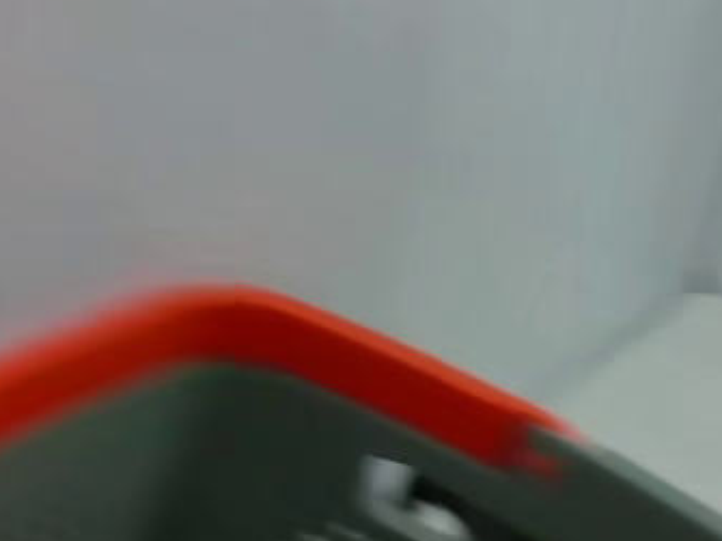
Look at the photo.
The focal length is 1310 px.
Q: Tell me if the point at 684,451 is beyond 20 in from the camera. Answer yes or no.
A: Yes
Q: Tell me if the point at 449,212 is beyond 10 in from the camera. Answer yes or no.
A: Yes
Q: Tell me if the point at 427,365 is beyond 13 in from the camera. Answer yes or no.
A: Yes
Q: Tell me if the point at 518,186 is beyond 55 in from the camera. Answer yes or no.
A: No
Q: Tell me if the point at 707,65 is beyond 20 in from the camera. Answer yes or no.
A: Yes
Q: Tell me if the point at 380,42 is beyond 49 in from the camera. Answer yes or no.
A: No
